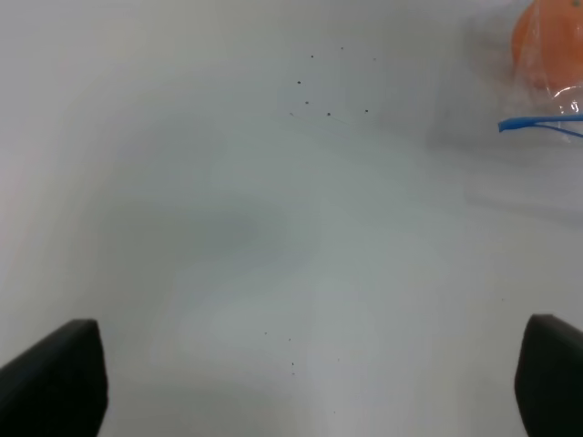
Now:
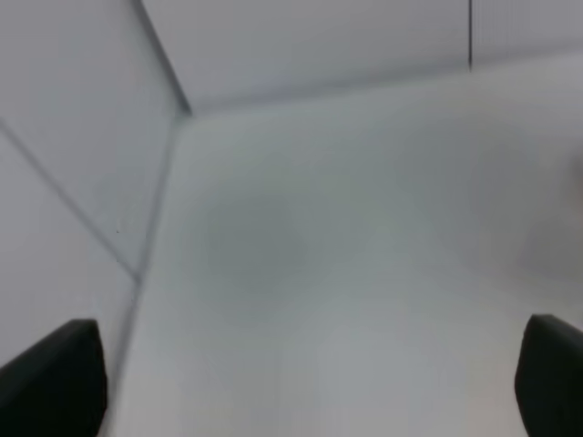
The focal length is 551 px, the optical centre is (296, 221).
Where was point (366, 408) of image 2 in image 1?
[231, 275]
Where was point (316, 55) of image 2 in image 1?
out of view
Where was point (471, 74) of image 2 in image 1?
out of view
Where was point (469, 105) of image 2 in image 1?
out of view
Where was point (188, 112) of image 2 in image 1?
out of view
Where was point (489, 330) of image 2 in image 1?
[375, 208]
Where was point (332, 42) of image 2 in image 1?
out of view
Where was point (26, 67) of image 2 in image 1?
out of view
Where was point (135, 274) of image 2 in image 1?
out of view
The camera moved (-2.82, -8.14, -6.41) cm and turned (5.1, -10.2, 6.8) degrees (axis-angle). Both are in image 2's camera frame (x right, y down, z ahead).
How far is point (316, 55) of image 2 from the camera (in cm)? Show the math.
Same point in image 1: out of view, so can't triangulate
Estimated depth ~ 79.6 cm
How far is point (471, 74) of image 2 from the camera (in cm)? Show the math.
Same point in image 1: out of view, so can't triangulate
Estimated depth ~ 77.7 cm
